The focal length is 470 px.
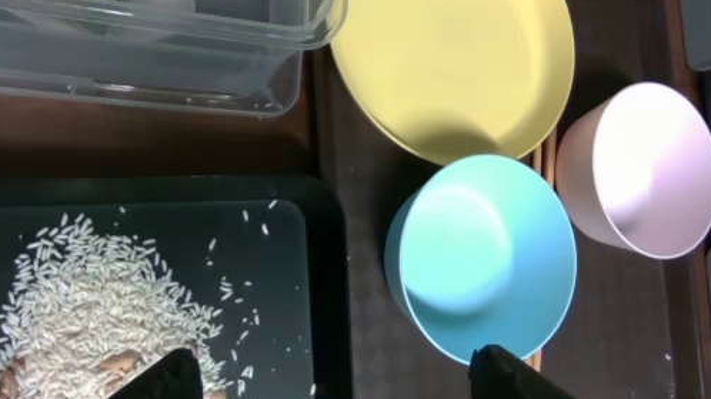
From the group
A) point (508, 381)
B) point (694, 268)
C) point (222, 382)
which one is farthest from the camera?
point (694, 268)

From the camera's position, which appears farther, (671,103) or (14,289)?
(671,103)

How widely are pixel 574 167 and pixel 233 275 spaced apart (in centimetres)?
23.1

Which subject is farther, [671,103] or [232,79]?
[671,103]

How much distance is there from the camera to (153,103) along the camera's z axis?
0.247 metres

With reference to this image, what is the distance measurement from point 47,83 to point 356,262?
0.635ft

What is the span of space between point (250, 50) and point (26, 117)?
0.436 feet

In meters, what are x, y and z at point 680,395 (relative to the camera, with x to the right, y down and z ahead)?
(0.253, 0.153, 0.368)

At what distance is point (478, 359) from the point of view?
0.086m

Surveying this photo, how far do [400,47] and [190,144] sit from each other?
0.492 ft

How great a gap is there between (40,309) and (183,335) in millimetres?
70

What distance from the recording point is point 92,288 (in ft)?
0.743

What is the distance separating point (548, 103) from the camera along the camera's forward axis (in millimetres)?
329

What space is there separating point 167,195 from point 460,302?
0.192m

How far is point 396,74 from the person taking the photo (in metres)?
0.306

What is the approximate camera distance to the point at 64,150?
232mm

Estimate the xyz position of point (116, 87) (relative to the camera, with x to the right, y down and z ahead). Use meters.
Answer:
(-0.127, -0.060, 0.240)

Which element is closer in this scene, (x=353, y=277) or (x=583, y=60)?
(x=353, y=277)

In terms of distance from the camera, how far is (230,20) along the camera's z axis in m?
0.167

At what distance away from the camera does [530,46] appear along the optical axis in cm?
34.3

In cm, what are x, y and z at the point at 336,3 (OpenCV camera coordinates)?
(-0.8, -7.6, 18.1)

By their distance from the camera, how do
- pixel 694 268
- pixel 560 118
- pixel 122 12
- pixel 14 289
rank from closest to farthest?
pixel 122 12, pixel 14 289, pixel 560 118, pixel 694 268

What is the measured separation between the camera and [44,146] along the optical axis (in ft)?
0.749
